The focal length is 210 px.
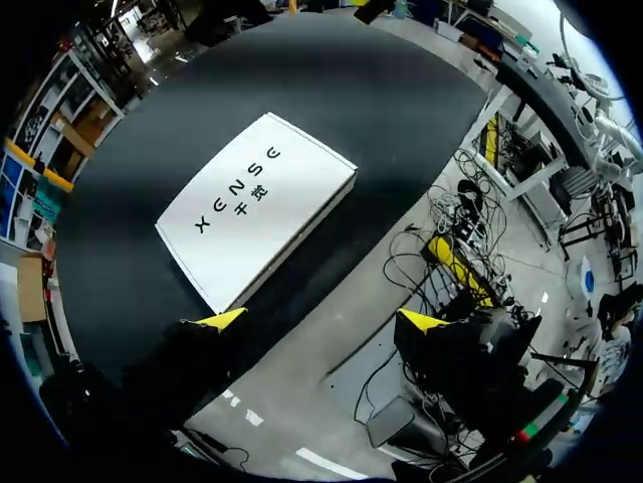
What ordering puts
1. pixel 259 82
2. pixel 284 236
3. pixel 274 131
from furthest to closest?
pixel 259 82, pixel 274 131, pixel 284 236

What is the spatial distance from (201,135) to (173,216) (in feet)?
0.523

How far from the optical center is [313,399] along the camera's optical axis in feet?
2.626

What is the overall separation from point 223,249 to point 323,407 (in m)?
1.016

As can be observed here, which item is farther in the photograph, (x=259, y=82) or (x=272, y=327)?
(x=259, y=82)

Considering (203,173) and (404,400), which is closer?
(203,173)

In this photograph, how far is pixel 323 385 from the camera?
2.513 feet

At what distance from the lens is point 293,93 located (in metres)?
0.287

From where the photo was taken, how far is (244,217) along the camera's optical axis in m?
0.194

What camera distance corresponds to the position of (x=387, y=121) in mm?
271

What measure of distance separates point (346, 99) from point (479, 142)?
1453mm

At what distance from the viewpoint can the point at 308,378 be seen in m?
0.834

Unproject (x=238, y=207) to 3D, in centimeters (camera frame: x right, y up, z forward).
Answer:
(-8.3, 2.8, 19.6)

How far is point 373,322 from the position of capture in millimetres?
883

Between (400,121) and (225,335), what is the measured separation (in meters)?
0.331

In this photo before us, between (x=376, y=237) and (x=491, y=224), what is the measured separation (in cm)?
128.5

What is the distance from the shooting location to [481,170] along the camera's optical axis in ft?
3.696

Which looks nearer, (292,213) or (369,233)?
(292,213)

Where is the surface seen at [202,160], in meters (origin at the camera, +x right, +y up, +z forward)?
(-0.174, 0.110, 0.257)

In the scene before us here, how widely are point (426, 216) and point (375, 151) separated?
90.2 cm

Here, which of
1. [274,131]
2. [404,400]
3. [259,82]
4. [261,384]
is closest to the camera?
[274,131]

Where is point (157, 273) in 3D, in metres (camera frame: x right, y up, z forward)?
(-0.222, -0.049, 0.217)

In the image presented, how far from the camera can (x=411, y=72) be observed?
31.1cm
